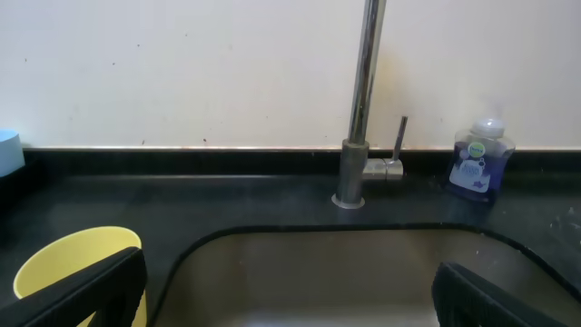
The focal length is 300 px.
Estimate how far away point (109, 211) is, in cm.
35.6
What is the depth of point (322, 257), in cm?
33.8
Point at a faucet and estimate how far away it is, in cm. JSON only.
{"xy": [359, 168], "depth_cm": 35.9}
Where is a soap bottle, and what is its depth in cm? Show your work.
Location: (483, 148)
Edge pixels: (470, 199), (491, 119)
Span in the image = sqrt((491 - 470)**2 + (199 - 119)**2) = 83 px
Actual span ~ 10.9 cm
Depth = focal length * actual span / span in the image = 300 * 10.9 / 83 = 39.4 cm
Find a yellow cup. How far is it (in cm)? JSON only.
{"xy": [110, 235], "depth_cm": 24.6}
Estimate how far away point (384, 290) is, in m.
0.322
